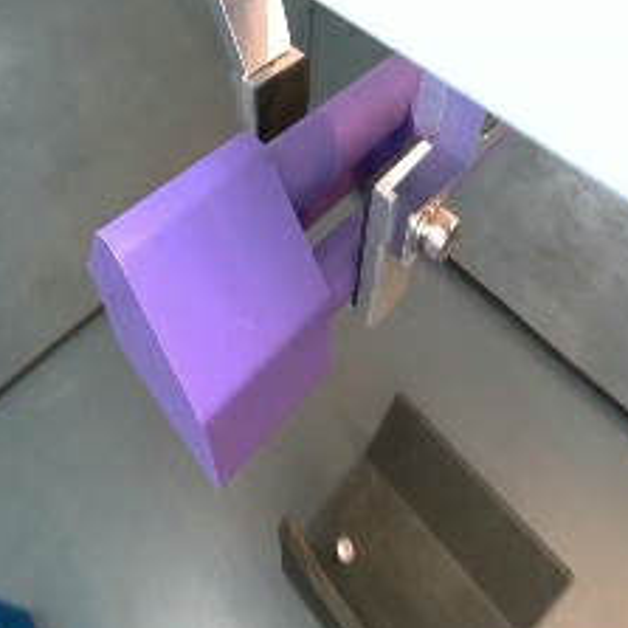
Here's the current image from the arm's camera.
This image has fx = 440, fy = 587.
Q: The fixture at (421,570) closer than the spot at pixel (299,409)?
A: yes
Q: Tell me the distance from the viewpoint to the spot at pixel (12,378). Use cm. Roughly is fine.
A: 31 cm
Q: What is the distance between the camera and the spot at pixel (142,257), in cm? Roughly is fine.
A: 10 cm
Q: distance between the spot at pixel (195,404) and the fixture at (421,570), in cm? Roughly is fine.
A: 21 cm
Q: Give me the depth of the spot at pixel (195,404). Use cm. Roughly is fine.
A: 10 cm
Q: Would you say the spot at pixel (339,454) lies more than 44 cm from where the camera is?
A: no
